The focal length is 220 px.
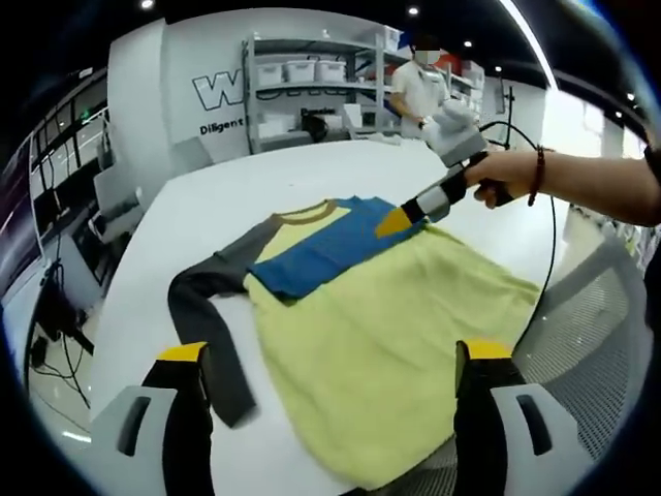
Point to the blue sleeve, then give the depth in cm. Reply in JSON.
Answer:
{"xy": [326, 248], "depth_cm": 33.2}

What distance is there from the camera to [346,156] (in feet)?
2.76

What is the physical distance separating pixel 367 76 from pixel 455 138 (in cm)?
288.4

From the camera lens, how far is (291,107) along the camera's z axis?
236.3 cm

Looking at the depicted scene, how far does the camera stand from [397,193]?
1.696 ft

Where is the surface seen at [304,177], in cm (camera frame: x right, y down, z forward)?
(-9.3, -21.2, 63.2)

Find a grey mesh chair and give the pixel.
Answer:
(599, 341)

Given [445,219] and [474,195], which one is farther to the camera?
[445,219]

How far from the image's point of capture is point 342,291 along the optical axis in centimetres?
26.7

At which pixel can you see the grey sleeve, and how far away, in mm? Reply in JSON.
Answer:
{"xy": [202, 310], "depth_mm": 232}

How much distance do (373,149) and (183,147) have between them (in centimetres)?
163.4

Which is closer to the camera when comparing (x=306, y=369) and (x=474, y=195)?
(x=306, y=369)

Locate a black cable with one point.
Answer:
(554, 244)

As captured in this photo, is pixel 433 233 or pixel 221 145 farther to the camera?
pixel 221 145

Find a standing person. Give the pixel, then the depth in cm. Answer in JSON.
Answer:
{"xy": [418, 88], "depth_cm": 125.3}

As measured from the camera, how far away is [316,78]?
1802 mm

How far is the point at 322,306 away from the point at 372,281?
0.07 metres

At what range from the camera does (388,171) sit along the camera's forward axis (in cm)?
67.8

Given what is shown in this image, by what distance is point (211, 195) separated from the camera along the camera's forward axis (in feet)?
1.86

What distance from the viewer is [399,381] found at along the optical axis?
17.1 cm

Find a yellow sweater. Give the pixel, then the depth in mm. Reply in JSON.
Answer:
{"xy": [382, 350], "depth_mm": 200}

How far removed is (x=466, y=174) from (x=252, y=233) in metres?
0.35

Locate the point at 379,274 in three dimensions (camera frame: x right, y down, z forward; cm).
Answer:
(6.0, 3.6, 28.9)
